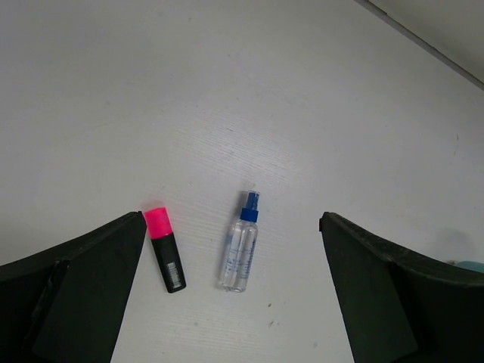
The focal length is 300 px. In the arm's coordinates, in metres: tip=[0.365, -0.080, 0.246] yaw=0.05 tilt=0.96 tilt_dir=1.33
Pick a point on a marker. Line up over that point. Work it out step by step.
Marker: at (160, 230)
Spot straight below the gripper: (169, 202)
Offset right in the image ≈ -0.013 m
Offset up in the image ≈ -0.032 m
Image right, in the arm's axes = (cos(yaw), sin(yaw)) = (cos(0.05), sin(0.05)) = (0.999, 0.050)
Image up, in the arm's axes = (-sin(yaw), cos(yaw)) = (-0.050, 0.999)
Move = offset right * image right + offset up * image up = -0.013 * (0.999, 0.050) + (-0.032) * (-0.050, 0.999) = (-0.011, -0.033) m
Goal = tip + move = (0.365, -0.080) + (-0.011, -0.033) = (0.354, -0.113) m
Length of the move = sqrt((-0.011)^2 + (-0.033)^2) = 0.035 m
Lined up already (within 0.02 m)? 0.035 >= 0.02, so no
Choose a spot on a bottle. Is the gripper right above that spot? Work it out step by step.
Bottle: at (243, 234)
Spot straight below the gripper: (169, 202)
Offset right in the image ≈ 0.092 m
Offset up in the image ≈ -0.044 m
Image right, in the arm's axes = (cos(yaw), sin(yaw)) = (cos(0.05), sin(0.05)) = (0.999, 0.050)
Image up, in the arm's axes = (-sin(yaw), cos(yaw)) = (-0.050, 0.999)
Move = offset right * image right + offset up * image up = 0.092 * (0.999, 0.050) + (-0.044) * (-0.050, 0.999) = (0.094, -0.039) m
Goal = tip + move = (0.365, -0.080) + (0.094, -0.039) = (0.459, -0.119) m
Length of the move = sqrt(0.094^2 + (-0.039)^2) = 0.102 m
Lined up (within 0.02 m)? 0.102 >= 0.02, so no
